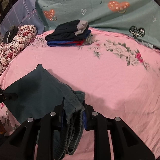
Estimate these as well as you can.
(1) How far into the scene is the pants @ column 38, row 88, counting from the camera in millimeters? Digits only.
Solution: 200
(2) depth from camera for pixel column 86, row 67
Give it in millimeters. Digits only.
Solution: 285
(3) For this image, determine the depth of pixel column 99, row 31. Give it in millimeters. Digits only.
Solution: 453
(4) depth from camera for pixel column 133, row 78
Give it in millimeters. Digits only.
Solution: 236
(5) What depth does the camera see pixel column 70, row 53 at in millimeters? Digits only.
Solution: 357
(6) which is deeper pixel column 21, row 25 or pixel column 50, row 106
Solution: pixel column 21, row 25
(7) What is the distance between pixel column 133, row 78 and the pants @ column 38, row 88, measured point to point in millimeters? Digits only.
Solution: 331
